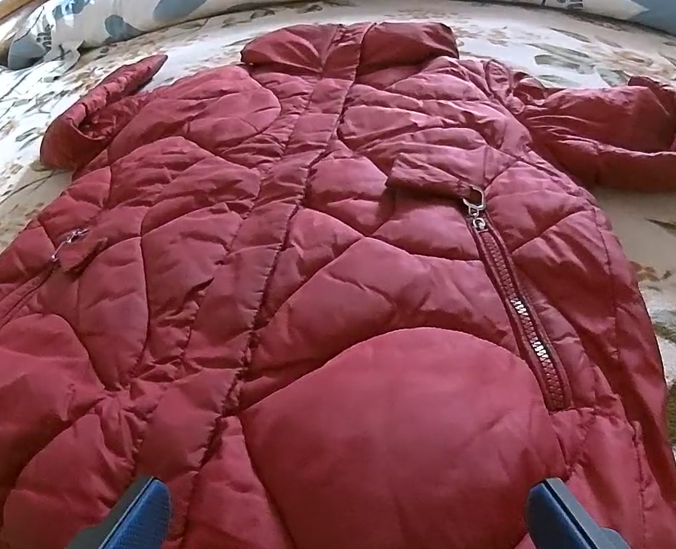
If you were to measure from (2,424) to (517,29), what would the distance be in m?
0.84

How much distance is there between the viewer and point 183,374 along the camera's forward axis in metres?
0.22

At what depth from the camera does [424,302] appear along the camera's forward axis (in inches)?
9.07

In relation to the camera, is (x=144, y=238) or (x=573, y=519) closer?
(x=573, y=519)

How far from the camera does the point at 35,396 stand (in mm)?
208

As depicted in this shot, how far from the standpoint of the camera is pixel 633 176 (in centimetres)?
30.5

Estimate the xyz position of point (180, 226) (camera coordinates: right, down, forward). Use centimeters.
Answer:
(-11.1, -3.7, 30.4)

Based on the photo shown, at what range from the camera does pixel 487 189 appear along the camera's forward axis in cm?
30.5

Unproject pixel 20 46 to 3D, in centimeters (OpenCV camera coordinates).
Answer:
(-88.4, -69.8, 91.7)

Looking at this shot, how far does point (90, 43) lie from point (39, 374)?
1.09m

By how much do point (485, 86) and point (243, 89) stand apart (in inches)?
9.85

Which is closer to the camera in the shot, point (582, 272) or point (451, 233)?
point (582, 272)

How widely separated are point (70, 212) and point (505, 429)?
386 mm

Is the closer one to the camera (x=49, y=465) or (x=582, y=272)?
(x=49, y=465)

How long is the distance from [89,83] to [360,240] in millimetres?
796

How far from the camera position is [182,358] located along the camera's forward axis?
0.753 ft

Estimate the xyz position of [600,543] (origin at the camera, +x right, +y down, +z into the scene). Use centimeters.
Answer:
(5.6, 5.4, 7.0)

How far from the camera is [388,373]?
0.20 metres

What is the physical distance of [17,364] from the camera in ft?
0.76

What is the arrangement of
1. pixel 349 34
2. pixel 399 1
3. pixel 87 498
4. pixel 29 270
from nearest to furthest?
pixel 87 498
pixel 29 270
pixel 349 34
pixel 399 1

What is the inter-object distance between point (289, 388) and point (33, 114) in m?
0.89

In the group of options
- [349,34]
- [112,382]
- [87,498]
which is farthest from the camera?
[349,34]

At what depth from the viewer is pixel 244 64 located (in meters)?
0.52
